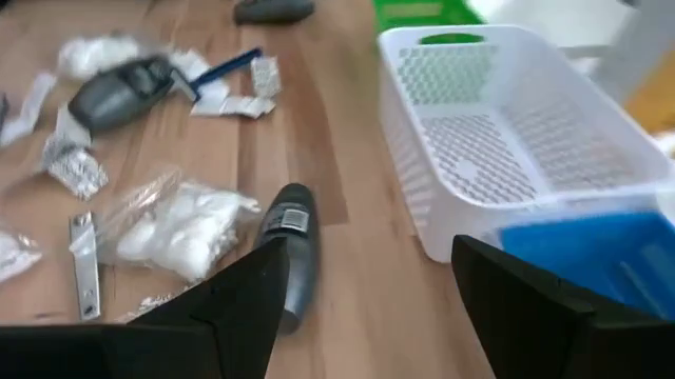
Relative move from jaws to the blue bin near <608, 252> in m? Digits only. Positive means right and down and forward.
0.168, 0.064, 0.103
Is the white bin near <512, 140> still farther away than 0.17 metres along the line the tool tip is pointing?
yes
State whether the white bin near <512, 140> appears left or right of the gripper.
right
